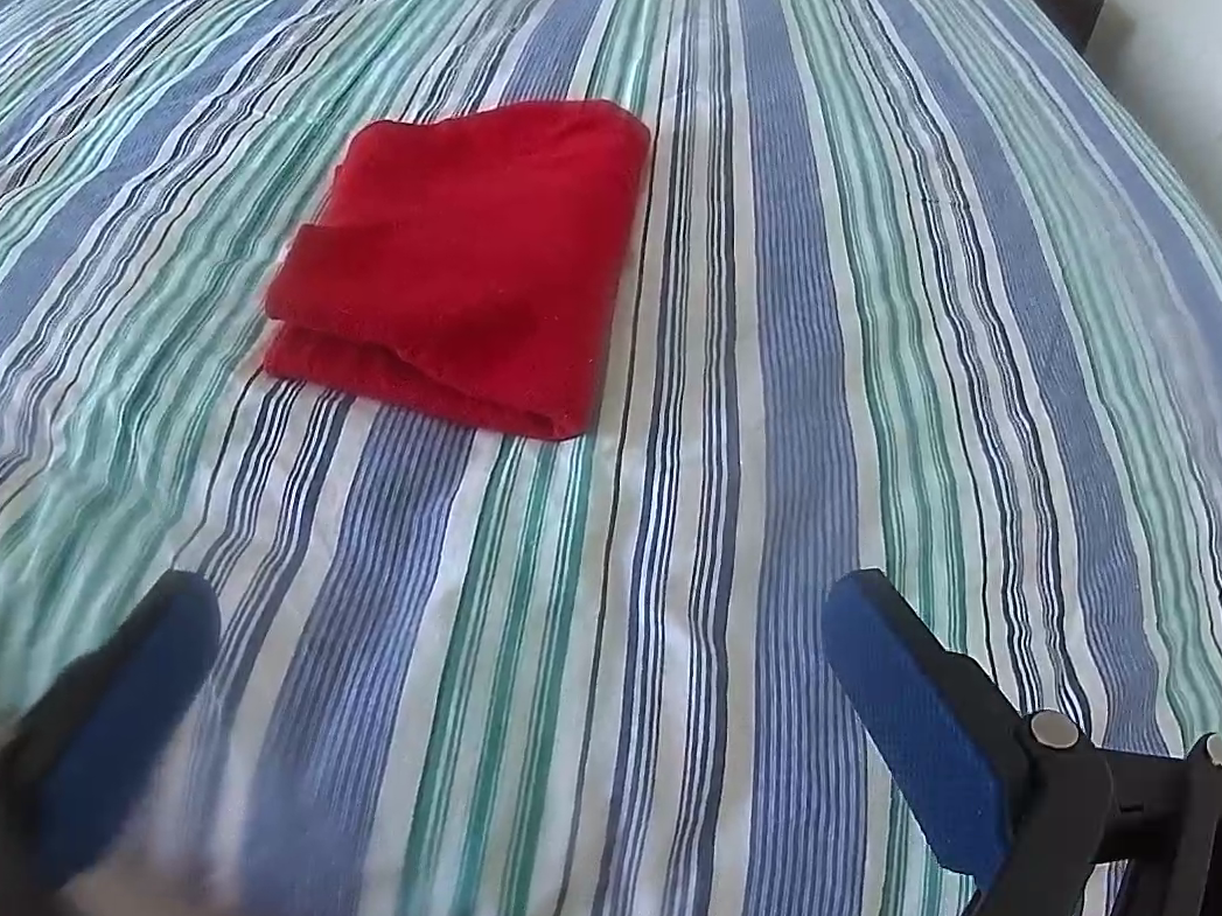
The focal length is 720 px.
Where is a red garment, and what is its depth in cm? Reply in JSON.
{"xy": [451, 285], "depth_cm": 38.0}
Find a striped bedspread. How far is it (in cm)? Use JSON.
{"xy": [522, 721], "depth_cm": 27.1}
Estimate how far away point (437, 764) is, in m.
0.257
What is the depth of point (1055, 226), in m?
0.476
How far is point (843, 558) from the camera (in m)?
0.322
